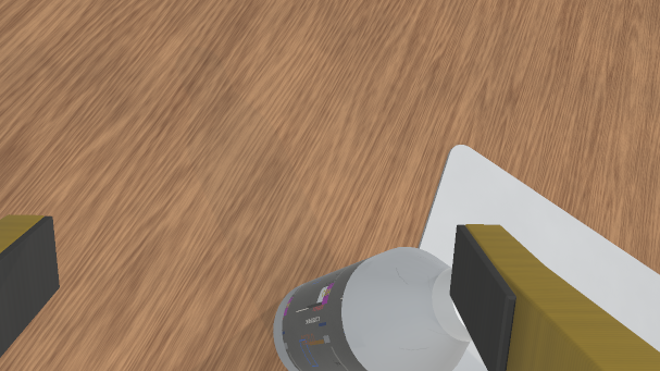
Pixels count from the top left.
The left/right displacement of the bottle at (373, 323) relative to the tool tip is 42 mm to the right.
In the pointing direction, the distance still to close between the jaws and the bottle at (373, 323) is 85 mm.
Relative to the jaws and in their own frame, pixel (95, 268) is 105 mm to the left, 83 mm down and 156 mm forward.
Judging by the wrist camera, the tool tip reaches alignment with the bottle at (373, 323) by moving down.
